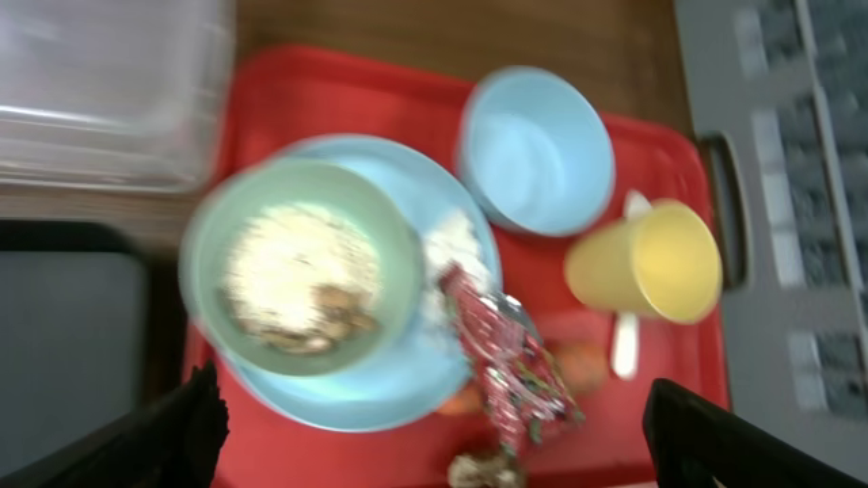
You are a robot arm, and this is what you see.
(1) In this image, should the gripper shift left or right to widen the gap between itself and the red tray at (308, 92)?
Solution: Right
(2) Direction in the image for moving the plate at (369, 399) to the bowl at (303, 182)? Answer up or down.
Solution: Up
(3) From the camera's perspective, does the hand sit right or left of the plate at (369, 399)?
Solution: Right
